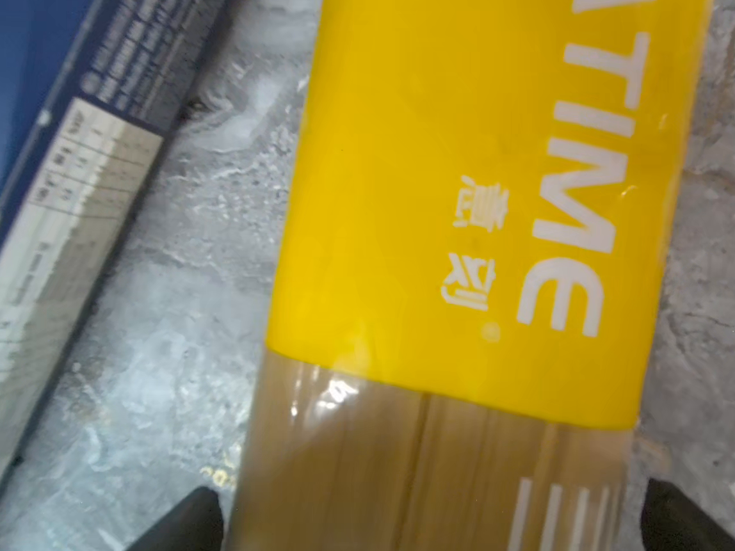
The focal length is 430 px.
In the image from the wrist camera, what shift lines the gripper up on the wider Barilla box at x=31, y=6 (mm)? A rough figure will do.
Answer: 69 mm left / 92 mm up
